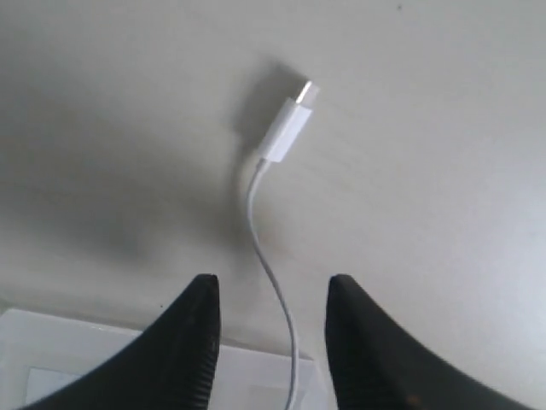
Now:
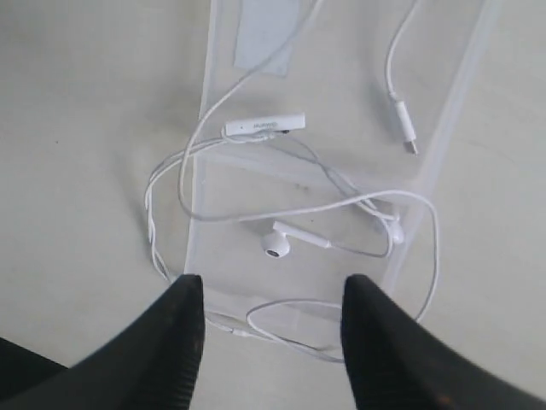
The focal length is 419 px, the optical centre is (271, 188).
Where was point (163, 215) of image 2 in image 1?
out of view
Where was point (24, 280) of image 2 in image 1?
out of view
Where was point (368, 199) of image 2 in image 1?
out of view
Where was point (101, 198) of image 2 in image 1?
out of view
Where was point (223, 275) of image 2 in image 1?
out of view
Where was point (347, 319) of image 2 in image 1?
on the gripper
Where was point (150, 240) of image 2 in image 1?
out of view
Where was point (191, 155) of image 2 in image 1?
out of view
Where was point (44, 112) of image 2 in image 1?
out of view
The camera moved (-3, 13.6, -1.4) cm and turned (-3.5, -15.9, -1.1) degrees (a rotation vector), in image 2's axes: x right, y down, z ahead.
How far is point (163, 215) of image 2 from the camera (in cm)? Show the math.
Match in image 1: out of view, so can't triangulate
Estimated depth ~ 24.3 cm
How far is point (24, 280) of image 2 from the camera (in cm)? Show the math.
Match in image 1: out of view, so can't triangulate
Estimated depth ~ 28.7 cm
